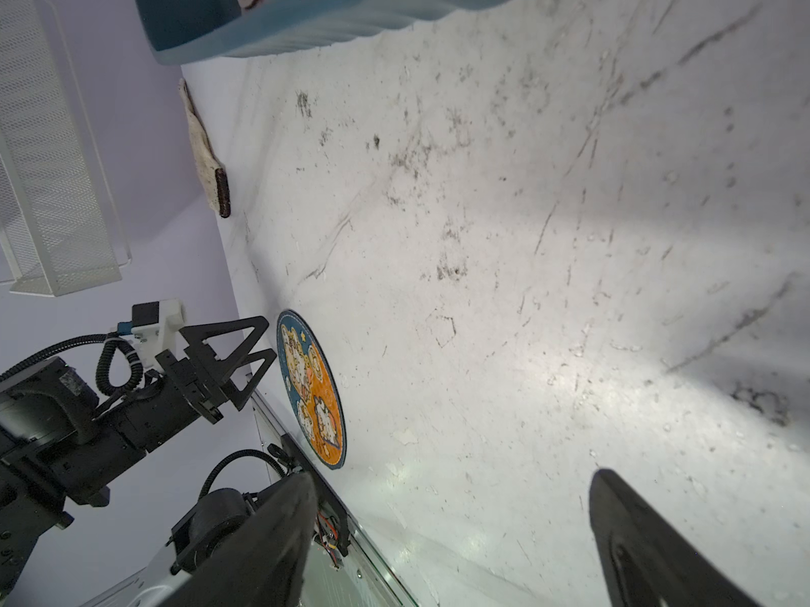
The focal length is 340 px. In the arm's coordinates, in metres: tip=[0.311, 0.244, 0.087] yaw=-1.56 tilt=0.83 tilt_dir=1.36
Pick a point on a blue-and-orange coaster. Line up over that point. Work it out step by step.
Blue-and-orange coaster: at (308, 378)
Where the gripper would land: (578, 392)
Offset right in the picture: about -0.305 m
Offset up in the picture: about -0.120 m (measured parallel to the ground, though from here the point appears above the landing spot)
Picture right, in the arm's axes = (cos(yaw), sin(yaw)) = (cos(-1.56), sin(-1.56)) = (0.011, -1.000)
Picture up, in the arm's axes = (-sin(yaw), cos(yaw)) = (1.000, 0.011)
Move = offset right * picture right + offset up * picture up = -0.305 * (0.011, -1.000) + (-0.120) * (1.000, 0.011) = (-0.123, 0.304) m
Target = tip + move = (0.311, 0.244) + (-0.123, 0.304) = (0.188, 0.548) m
Length of the move = sqrt((-0.123)^2 + 0.304^2) = 0.328 m
Lined up before moving (within 0.02 m)? 0.328 >= 0.02, so no
